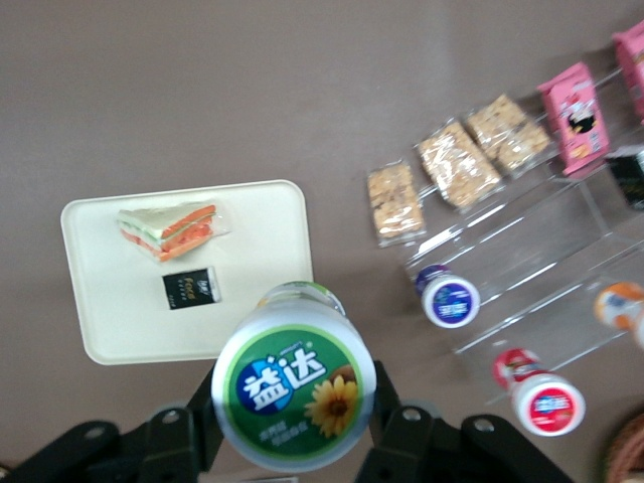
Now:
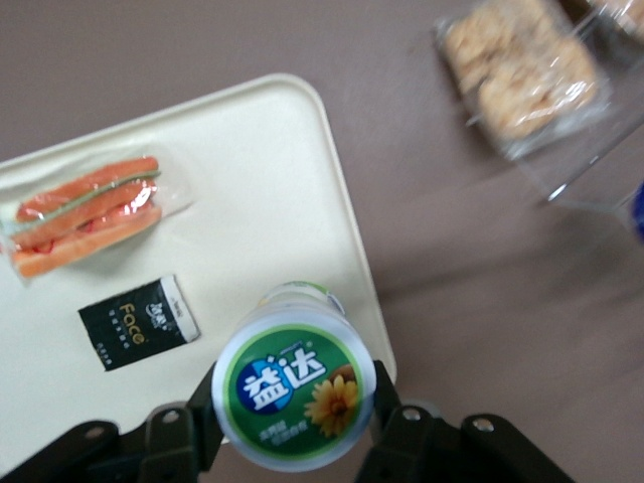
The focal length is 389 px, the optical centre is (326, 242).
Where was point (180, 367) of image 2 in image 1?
[207, 315]
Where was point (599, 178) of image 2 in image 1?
[434, 258]
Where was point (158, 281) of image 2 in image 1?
[206, 269]
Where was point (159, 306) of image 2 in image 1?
[205, 282]
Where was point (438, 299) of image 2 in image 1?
[346, 303]
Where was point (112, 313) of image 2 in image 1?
[179, 281]
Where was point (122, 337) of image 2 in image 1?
[182, 294]
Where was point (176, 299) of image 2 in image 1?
[213, 279]
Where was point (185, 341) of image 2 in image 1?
[214, 302]
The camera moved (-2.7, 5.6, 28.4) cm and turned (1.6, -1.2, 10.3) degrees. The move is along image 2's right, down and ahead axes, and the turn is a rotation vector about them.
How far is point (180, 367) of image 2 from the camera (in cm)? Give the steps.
Match in image 1: (207, 315)
Lens distortion: small
With the camera's turn undone = (207, 315) rotated by (-1.6, 1.2, -10.3) degrees = (231, 345)
Shift in x = 231 - 180 = 51 px
Pixels from centre = 231 - 326 = -95 px
Depth = (focal length * move right - pixels from centre * move ahead) / shift = (389 * (-2.7) - (-95) * 28.4) / 51 = (-1050.3 - (-2698)) / 51 = 1647.7 / 51 = 32.3 cm
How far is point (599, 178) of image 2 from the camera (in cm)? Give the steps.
Match in image 1: (434, 258)
Lens distortion: small
With the camera's turn undone = (434, 258) rotated by (-1.6, 1.2, -10.3) degrees = (445, 249)
Shift in x = 445 - 599 = -154 px
Pixels from centre = 445 - 326 = 119 px
Depth = (focal length * move right - pixels from centre * move ahead) / shift = (389 * (-2.7) - 119 * 28.4) / (-154) = (-1050.3 - 3379.6) / (-154) = -4429.9 / (-154) = 28.8 cm
